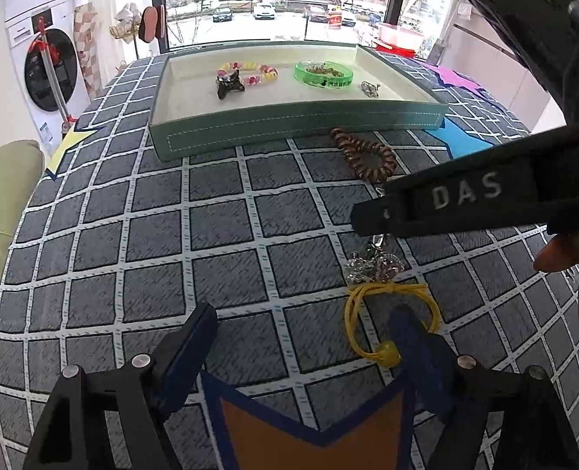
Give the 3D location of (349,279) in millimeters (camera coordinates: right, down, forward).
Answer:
(32, 24, 141)

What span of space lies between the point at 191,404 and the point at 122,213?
131 mm

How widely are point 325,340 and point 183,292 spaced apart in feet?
0.25

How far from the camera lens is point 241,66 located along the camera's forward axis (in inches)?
11.50

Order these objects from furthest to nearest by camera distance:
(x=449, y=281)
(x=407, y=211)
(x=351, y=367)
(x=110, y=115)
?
(x=110, y=115)
(x=449, y=281)
(x=351, y=367)
(x=407, y=211)

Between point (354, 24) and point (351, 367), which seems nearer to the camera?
point (351, 367)

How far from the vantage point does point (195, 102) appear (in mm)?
245

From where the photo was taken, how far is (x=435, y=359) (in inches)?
2.75

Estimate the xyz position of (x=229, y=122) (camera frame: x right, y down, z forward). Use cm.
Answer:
(-4.5, -8.3, 18.3)

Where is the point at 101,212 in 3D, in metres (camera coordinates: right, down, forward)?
(-0.136, -0.016, 0.159)

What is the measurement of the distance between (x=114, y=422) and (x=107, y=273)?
0.09 m

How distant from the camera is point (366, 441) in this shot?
92 millimetres

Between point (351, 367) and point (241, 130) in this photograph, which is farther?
point (241, 130)

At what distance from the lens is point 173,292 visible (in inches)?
5.16

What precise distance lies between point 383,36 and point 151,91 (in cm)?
189.3

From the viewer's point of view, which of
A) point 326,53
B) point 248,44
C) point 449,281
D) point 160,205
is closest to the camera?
point 449,281

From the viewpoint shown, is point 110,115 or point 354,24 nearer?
point 110,115

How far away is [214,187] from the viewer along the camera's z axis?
0.581 ft

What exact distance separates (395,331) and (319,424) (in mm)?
54

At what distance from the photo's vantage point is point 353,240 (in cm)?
15.8

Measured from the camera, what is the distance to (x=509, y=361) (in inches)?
4.36

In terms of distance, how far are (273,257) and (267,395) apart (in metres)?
0.07

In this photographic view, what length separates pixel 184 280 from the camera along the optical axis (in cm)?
13.6
